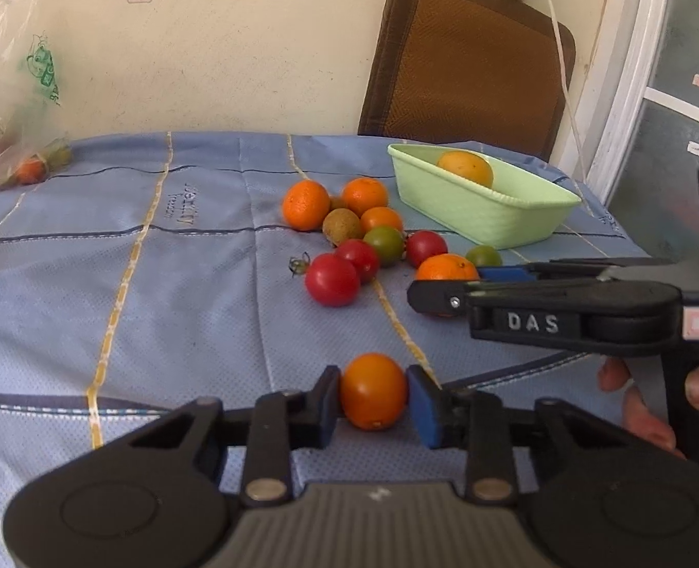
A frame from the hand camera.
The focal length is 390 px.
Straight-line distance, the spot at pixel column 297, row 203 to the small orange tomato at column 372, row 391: 18 cm.
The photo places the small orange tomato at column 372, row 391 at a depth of 14 cm.
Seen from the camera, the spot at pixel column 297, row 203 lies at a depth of 28 cm.
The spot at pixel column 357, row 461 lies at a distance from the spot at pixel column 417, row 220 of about 26 cm.
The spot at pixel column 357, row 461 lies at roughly 14 cm from the camera.
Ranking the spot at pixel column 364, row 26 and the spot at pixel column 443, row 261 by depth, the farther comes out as the spot at pixel column 364, row 26.
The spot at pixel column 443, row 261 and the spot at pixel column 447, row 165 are 20 cm apart.
